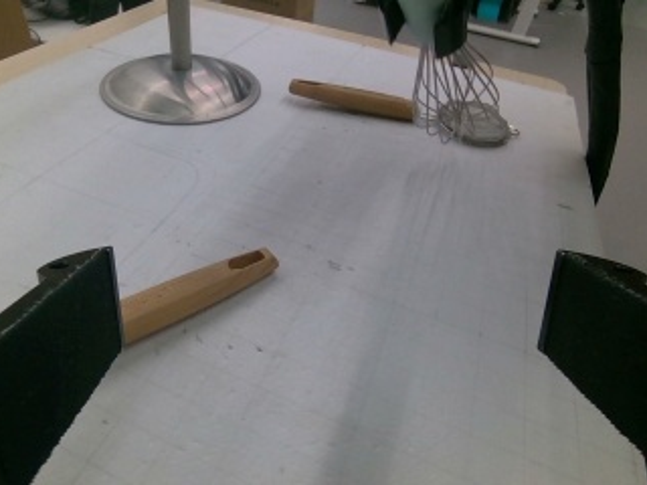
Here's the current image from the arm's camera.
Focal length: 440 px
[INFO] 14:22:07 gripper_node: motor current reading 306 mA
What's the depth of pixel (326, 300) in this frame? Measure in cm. 24.8 cm
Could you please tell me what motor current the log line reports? 306 mA
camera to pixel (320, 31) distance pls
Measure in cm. 58.3 cm
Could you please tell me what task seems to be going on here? Handling kitchen utensils
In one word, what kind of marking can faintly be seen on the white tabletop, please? Lines
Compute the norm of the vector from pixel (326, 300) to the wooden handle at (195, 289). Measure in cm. 7.3 cm
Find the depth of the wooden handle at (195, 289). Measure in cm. 21.8 cm
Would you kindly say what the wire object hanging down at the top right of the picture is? A whisk
